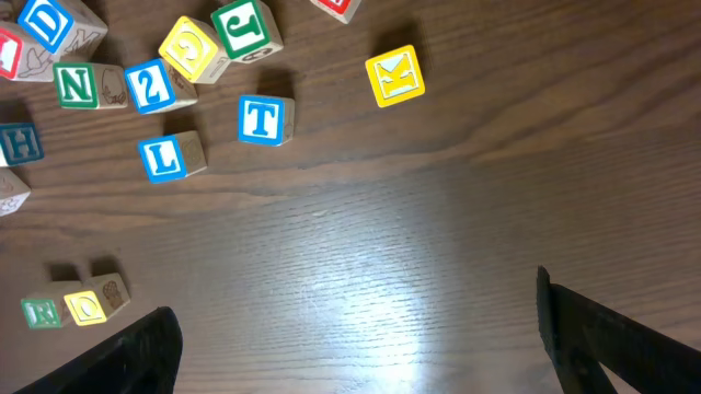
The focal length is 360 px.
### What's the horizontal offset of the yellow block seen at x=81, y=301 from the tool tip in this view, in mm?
The lateral shift required before the jaws line up with the yellow block seen at x=81, y=301 is 220 millimetres left.

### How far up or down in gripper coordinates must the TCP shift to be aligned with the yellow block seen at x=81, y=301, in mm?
The up/down move of the end effector in its own frame that lines it up with the yellow block seen at x=81, y=301 is 129 millimetres down.

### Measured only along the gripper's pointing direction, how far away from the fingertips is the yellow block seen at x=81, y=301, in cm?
The fingertips would come level with the yellow block seen at x=81, y=301 after a forward move of 15.4 centimetres.

